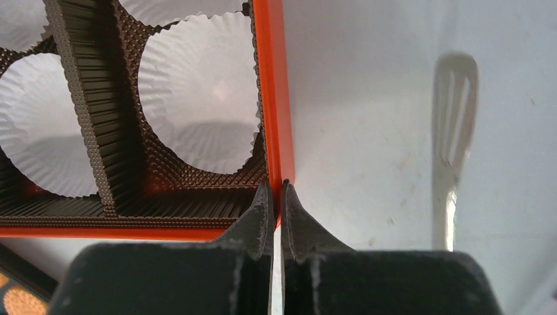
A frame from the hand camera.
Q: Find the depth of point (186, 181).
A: 7.6 inches
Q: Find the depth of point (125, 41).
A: 7.0 inches
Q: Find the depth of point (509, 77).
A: 6.1 inches
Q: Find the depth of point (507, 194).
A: 6.8 inches
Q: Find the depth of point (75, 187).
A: 7.9 inches
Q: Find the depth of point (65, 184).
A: 7.9 inches
